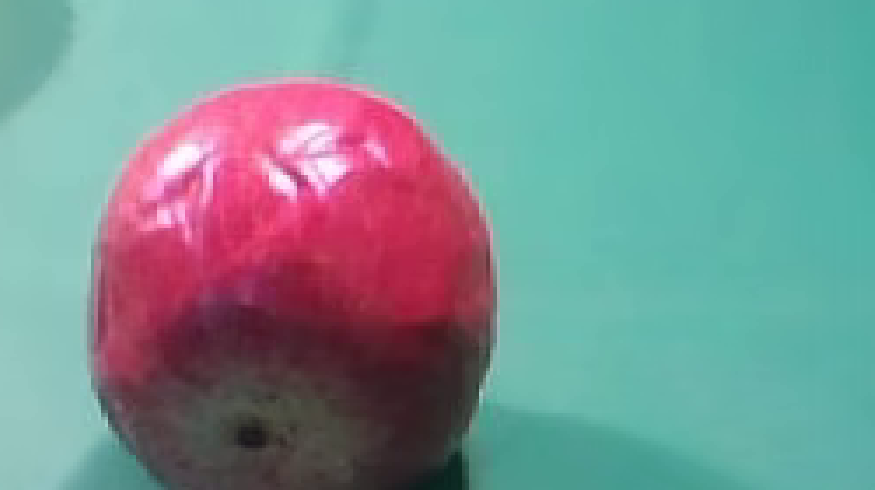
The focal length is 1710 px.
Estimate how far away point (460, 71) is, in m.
0.491
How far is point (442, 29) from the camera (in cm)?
51.3
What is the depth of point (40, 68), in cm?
49.6
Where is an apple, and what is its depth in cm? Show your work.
Pixel: (295, 257)
Edge pixels: (96, 299), (491, 299)
Size in pixels = 491 - 96 = 395 px
Real size ≈ 7.0 cm
Distance = focal length × real size / size in pixels = 1710 × 7.0 / 395 = 30.3 cm
